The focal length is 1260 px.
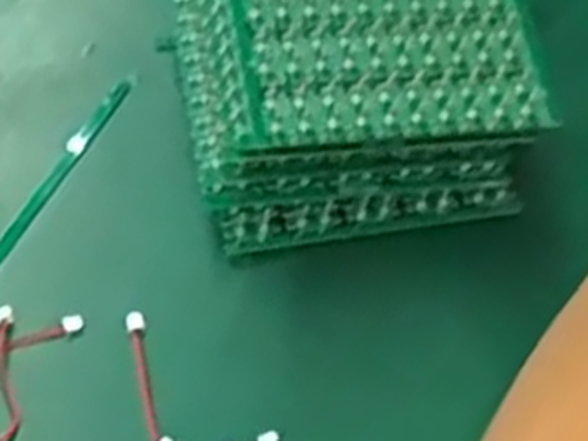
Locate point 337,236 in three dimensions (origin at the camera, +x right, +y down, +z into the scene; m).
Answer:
(0.012, 0.005, 0.363)

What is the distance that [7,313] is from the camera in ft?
1.107

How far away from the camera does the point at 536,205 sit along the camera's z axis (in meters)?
0.372

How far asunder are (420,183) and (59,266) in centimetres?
10.5

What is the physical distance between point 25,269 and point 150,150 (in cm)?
5.3

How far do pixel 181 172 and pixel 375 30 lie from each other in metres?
0.070

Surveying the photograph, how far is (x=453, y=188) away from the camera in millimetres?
366

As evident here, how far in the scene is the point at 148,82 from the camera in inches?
15.12

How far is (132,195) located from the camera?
0.362m

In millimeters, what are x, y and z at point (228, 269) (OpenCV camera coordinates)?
(-19, 14, 357)

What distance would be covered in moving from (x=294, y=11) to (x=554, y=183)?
0.096 metres

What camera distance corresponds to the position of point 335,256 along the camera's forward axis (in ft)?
1.192

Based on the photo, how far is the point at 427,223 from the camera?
0.366 m

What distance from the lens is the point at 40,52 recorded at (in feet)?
1.281

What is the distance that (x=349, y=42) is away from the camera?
1.107 feet

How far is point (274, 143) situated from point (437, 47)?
2.16 inches

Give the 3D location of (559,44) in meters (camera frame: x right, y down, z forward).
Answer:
(0.088, -0.058, 0.418)
